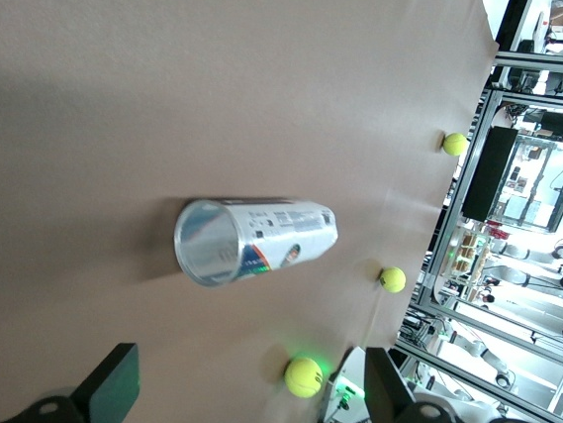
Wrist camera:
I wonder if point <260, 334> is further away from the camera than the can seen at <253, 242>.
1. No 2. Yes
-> 2.
